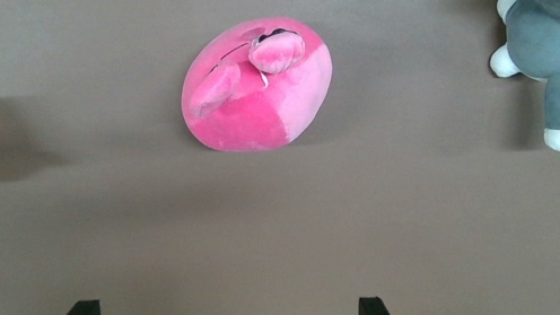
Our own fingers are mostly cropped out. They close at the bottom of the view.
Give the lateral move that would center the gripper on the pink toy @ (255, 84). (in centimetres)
Right: 0.9 cm.

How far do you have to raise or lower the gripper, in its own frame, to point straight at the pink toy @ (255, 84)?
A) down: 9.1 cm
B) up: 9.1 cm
B) up: 9.1 cm

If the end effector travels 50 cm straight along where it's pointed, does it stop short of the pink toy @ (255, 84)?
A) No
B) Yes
A) No

